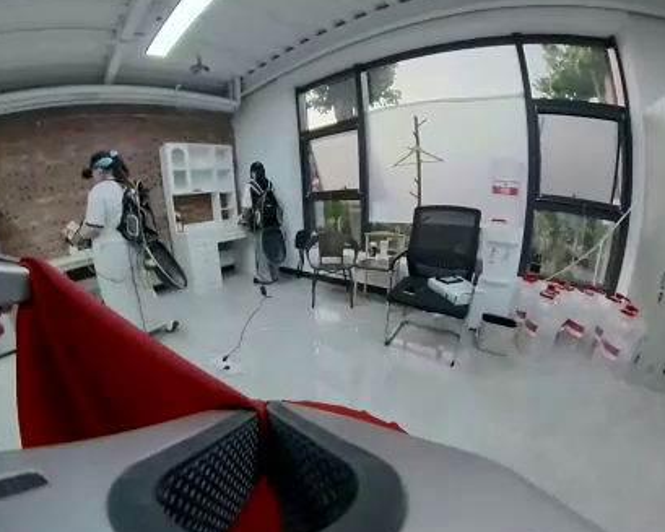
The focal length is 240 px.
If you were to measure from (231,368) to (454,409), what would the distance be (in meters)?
1.32

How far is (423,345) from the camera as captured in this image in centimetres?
173.8

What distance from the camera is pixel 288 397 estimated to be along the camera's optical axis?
1.19 meters

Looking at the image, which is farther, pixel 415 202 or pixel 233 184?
pixel 233 184

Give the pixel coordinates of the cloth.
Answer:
(98, 363)

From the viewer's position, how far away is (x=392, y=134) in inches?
99.27

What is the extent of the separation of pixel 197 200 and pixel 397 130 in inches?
103.51

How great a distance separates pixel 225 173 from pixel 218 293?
1722 millimetres

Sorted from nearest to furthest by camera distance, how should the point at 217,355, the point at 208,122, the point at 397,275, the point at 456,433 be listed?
the point at 456,433
the point at 217,355
the point at 397,275
the point at 208,122

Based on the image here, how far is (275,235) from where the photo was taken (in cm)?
307.4

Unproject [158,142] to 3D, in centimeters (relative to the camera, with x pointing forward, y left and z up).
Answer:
(246.4, 210.3, 165.9)

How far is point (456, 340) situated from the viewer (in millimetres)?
1800

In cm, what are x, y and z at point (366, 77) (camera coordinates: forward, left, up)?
(247.7, -46.4, 209.7)

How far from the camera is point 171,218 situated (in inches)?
103.55

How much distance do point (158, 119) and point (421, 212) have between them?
126.99 inches

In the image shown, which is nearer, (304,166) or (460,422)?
(460,422)

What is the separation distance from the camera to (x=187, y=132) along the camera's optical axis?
109.07 inches

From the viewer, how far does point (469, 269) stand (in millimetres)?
1630
